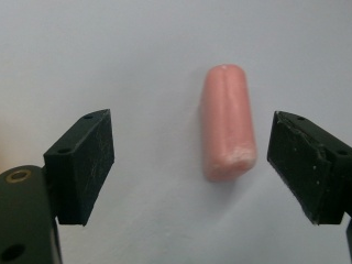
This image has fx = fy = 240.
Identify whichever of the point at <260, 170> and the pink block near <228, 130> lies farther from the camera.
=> the point at <260, 170>
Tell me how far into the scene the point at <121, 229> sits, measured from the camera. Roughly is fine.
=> 182 millimeters
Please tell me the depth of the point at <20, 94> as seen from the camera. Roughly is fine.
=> 225 millimeters
